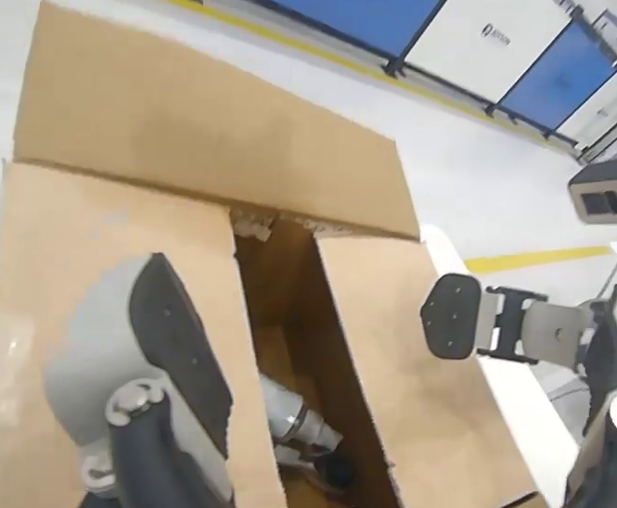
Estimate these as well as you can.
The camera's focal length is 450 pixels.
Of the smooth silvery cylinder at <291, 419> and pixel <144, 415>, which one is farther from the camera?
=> smooth silvery cylinder at <291, 419>
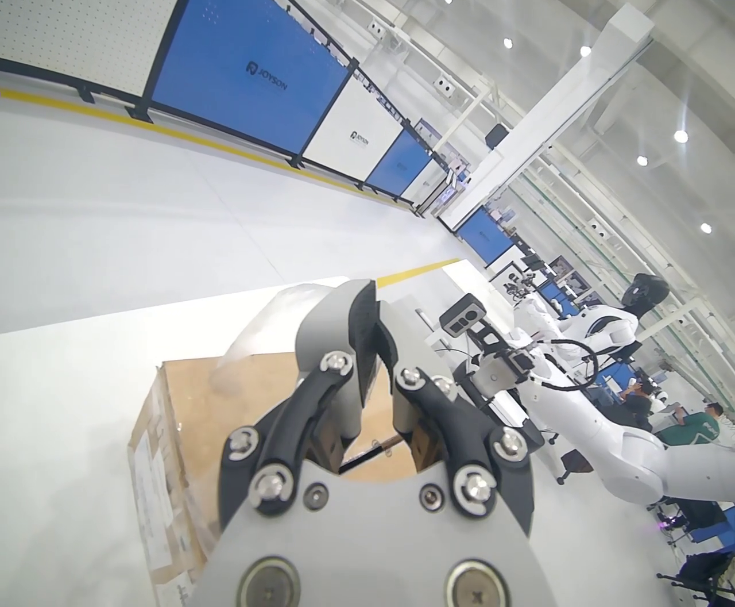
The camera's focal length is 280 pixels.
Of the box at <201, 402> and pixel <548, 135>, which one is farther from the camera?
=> pixel <548, 135>
